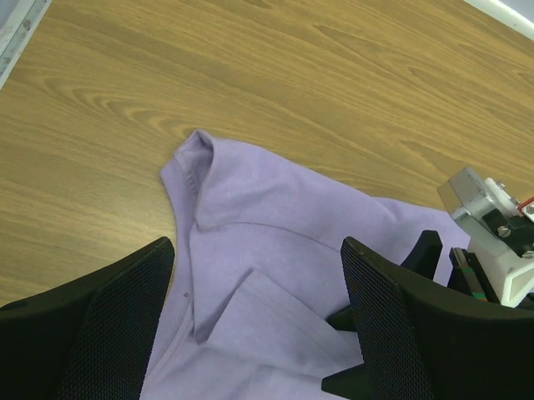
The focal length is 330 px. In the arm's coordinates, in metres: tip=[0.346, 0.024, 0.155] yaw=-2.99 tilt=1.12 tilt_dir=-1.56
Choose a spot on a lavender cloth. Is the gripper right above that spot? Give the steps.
Lavender cloth: at (264, 222)
Where the gripper would land: (217, 260)
Error right in the image: about 0.041 m
Error up in the image: about 0.034 m
Image right, in the arm's axes = (cos(yaw), sin(yaw)) = (cos(-2.99), sin(-2.99)) = (-0.989, -0.151)
Image up, in the arm's axes = (-sin(yaw), cos(yaw)) = (0.151, -0.989)
Move = error right * image right + error up * image up = 0.041 * (-0.989, -0.151) + 0.034 * (0.151, -0.989) = (-0.035, -0.040) m
Target = tip + move = (0.346, 0.024) + (-0.035, -0.040) = (0.311, -0.016) m
Distance to move = sqrt((-0.035)^2 + (-0.040)^2) = 0.053 m
Lined up (within 0.02 m)? 0.053 >= 0.02, so no
